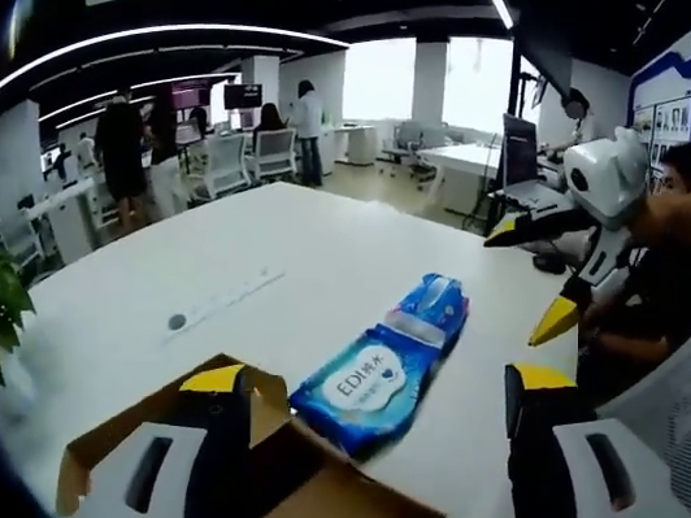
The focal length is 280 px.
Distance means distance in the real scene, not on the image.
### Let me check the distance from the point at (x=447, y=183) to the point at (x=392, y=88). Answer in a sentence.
The distance of the point at (x=447, y=183) from the point at (x=392, y=88) is about 10.0 feet.

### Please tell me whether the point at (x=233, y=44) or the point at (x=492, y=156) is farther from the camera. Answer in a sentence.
Comparing how far the point at (x=233, y=44) and the point at (x=492, y=156) are from the camera, the farther is the point at (x=233, y=44).

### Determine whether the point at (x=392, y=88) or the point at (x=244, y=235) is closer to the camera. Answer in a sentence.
Comparing the point at (x=392, y=88) and the point at (x=244, y=235), the smaller distance from the camera belongs to the point at (x=244, y=235).

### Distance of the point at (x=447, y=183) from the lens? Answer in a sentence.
The point at (x=447, y=183) has a depth from the camera of 9.1 feet.

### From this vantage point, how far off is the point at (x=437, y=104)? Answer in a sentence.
The point at (x=437, y=104) is at a depth of 13.8 feet.

